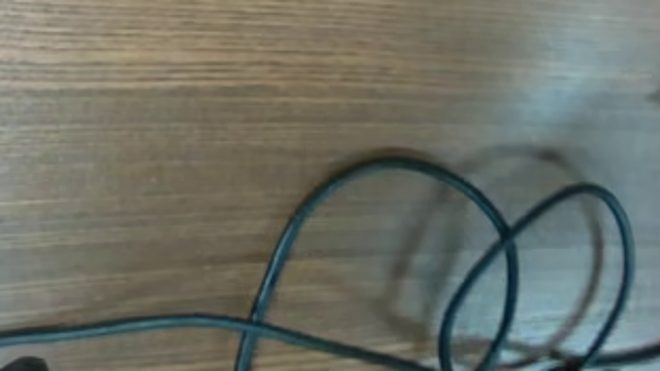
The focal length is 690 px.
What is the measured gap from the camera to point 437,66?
0.31m

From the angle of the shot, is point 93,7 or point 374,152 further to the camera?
point 374,152

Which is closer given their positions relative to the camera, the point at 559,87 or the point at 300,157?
the point at 300,157

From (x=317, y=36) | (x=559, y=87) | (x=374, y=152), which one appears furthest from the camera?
(x=559, y=87)

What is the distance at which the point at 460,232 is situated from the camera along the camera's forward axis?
0.34 meters

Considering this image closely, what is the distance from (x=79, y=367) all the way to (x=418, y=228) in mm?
166

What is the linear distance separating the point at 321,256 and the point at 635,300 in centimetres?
19.0

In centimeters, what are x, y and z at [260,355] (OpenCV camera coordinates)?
(-3.2, 7.9, 32.3)

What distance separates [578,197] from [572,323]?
0.07 m

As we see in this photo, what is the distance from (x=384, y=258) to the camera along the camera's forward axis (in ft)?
1.08

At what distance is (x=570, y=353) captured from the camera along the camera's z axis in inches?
14.94

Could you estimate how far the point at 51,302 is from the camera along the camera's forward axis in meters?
0.29

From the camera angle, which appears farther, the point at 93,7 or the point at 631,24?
the point at 631,24

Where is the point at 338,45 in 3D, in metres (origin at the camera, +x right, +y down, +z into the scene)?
(0.004, -0.062, 0.298)

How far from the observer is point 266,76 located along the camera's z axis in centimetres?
29.2

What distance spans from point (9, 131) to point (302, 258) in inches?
5.33

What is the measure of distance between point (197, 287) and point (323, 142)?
8.6 centimetres

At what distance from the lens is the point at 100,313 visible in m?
0.29

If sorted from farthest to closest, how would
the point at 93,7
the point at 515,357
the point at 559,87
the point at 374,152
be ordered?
the point at 515,357 > the point at 559,87 > the point at 374,152 > the point at 93,7

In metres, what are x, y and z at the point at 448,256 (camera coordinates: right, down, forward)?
(0.059, 0.035, 0.341)

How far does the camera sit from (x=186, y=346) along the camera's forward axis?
31.1 cm

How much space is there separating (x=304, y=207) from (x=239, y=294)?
49mm

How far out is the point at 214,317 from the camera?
28.4 cm
